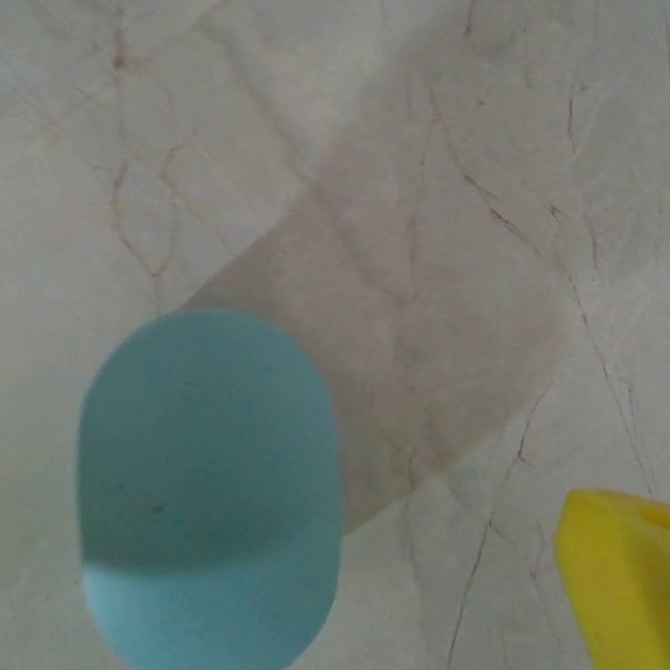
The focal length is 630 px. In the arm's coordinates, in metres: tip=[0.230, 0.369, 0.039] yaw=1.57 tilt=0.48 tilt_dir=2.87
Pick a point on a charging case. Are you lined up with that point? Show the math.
Charging case: at (209, 487)
Spot straight below the gripper: (261, 524)
Error right in the image ≈ -0.008 m
Error up in the image ≈ 0.006 m
Image right, in the arm's axes = (cos(yaw), sin(yaw)) = (cos(1.57), sin(1.57)) = (0.001, 1.000)
Image up, in the arm's axes = (-sin(yaw), cos(yaw)) = (-1.000, 0.001)
Move = error right * image right + error up * image up = -0.008 * (0.001, 1.000) + 0.006 * (-1.000, 0.001) = (-0.006, -0.008) m
Goal = tip + move = (0.230, 0.369) + (-0.006, -0.008) = (0.224, 0.361) m
Length of the move = sqrt((-0.006)^2 + (-0.008)^2) = 0.010 m
Lined up (within 0.02 m)? 0.010 < 0.02, so yes
